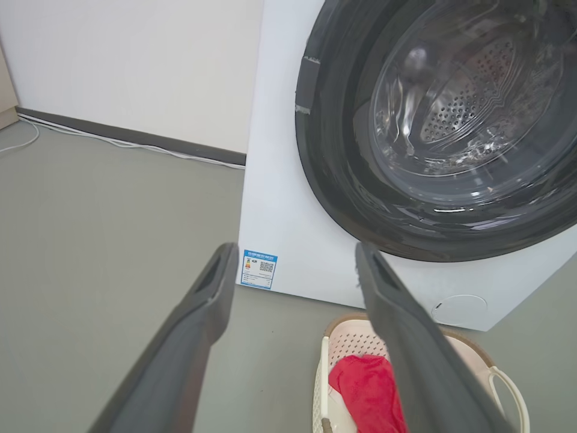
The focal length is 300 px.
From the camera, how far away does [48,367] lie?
525mm

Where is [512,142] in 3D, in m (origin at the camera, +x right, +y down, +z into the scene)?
(0.341, -0.112, 0.426)

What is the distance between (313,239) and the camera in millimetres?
559

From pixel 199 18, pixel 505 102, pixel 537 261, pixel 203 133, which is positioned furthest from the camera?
pixel 203 133

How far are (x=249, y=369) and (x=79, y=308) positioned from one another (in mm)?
373

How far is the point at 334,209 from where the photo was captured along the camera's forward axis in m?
0.480

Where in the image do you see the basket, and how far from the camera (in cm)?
[350, 340], 54.0 cm

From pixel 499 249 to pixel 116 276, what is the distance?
0.781m

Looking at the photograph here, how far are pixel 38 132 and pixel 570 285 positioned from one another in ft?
6.089

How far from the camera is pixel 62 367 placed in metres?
0.529

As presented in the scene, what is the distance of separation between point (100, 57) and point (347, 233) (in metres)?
1.035

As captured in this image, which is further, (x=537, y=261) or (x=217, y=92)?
(x=217, y=92)

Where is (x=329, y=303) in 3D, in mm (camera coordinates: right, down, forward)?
(95, 203, 695)

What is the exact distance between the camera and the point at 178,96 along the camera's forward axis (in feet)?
3.426

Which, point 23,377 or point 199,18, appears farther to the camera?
point 199,18

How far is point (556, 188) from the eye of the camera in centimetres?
42.1

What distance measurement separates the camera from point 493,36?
346 mm

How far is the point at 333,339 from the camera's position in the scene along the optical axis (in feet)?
1.704
